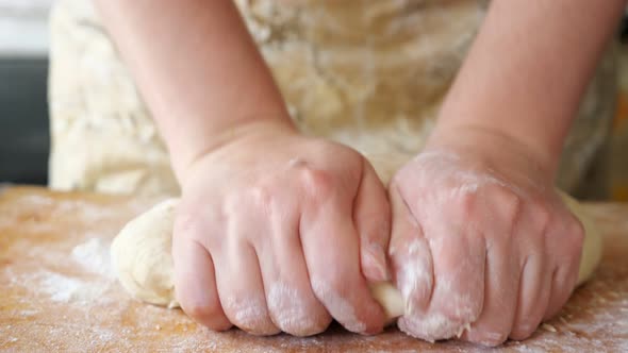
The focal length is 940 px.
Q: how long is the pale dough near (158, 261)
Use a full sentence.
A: The estimate for the length of the pale dough near (158, 261) is 22.5 centimeters.
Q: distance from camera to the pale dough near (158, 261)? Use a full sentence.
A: Along the camera's viewing axis, the pale dough near (158, 261) is 43.1 centimeters out.
